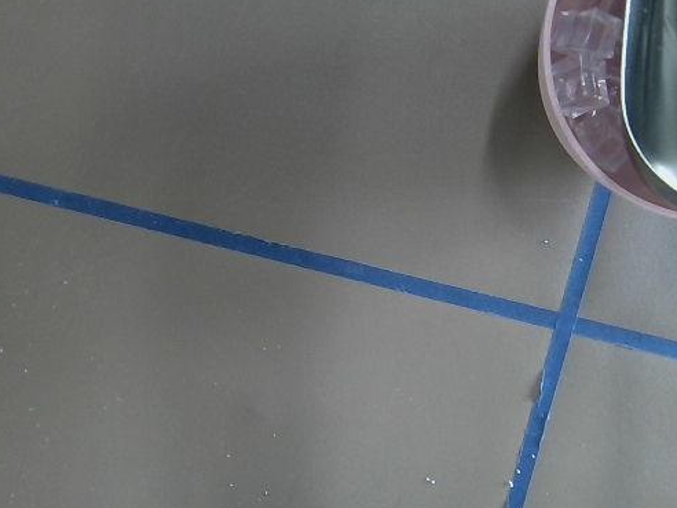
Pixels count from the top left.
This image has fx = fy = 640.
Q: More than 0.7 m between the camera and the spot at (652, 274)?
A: no
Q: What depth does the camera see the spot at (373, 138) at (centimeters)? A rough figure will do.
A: around 34 cm
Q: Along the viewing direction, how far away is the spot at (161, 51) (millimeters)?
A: around 343 mm
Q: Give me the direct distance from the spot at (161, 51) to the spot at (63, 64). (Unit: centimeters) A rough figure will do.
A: around 5 cm
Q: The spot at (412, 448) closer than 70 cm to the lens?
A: yes
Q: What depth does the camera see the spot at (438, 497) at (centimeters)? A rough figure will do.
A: around 36 cm
